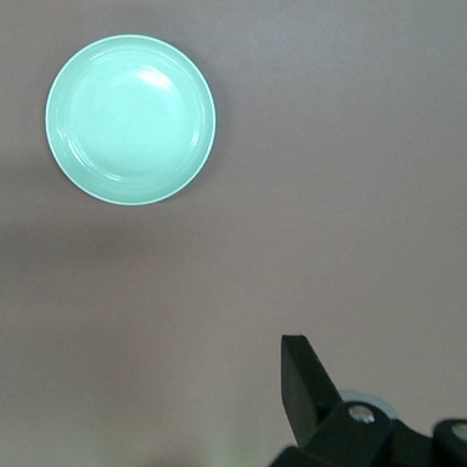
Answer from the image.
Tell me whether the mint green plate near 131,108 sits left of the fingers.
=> Yes.
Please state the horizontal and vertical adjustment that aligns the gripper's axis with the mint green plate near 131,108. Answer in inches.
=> Left: 1.3 inches, up: 3.3 inches.
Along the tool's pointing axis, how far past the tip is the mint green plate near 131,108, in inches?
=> 16.9 inches.
